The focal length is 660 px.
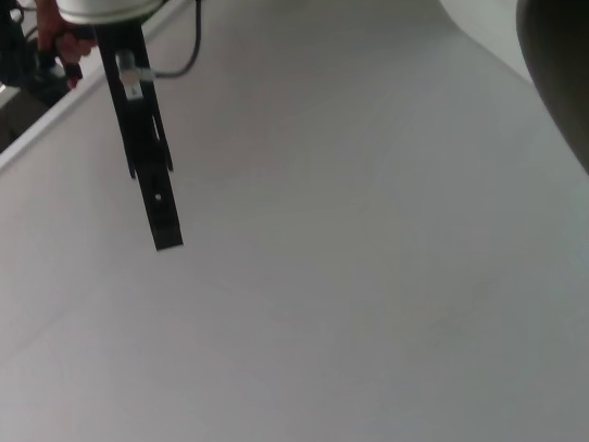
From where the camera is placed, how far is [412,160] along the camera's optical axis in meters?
0.63

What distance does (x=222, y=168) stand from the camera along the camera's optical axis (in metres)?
0.73

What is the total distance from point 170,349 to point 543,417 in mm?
350

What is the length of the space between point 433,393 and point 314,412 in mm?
104

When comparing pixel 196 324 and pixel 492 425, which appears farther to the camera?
pixel 196 324

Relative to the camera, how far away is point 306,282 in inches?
24.77

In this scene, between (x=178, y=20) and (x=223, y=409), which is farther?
(x=178, y=20)

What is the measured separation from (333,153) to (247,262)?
141mm

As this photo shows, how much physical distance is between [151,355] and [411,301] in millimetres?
271

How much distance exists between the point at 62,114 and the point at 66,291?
25.8cm

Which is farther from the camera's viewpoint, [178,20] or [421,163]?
[178,20]

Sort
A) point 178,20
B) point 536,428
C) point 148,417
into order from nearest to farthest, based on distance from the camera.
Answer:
point 536,428, point 148,417, point 178,20

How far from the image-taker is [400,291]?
58.7cm

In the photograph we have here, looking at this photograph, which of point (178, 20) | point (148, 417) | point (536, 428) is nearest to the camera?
point (536, 428)

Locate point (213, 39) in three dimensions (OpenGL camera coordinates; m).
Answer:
(-0.099, 0.223, -0.811)

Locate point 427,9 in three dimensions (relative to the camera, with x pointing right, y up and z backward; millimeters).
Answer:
(137, 219, -692)

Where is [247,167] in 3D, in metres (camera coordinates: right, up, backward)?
(-0.051, 0.058, -0.713)

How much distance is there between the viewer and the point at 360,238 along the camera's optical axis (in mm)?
624

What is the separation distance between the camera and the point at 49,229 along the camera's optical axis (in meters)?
0.81

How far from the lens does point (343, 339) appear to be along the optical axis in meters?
0.59

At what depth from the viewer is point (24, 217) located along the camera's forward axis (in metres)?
0.83

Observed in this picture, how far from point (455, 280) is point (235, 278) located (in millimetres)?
219

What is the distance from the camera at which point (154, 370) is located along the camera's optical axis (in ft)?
2.17
